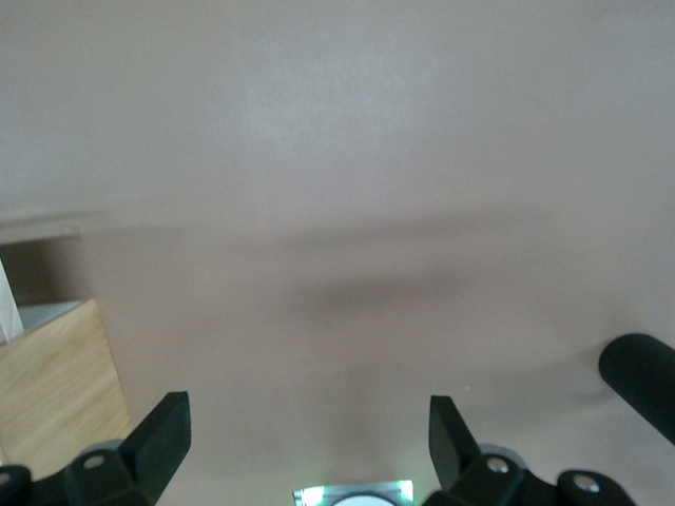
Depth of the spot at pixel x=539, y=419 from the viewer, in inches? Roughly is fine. 24 inches
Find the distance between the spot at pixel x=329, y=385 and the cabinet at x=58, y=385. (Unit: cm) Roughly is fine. 36 centimetres
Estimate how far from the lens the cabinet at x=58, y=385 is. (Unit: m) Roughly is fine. 0.51 metres
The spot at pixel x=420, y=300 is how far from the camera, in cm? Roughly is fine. 58 centimetres
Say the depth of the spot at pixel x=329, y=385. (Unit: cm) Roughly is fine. 62 centimetres
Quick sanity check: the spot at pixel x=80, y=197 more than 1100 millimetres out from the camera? No
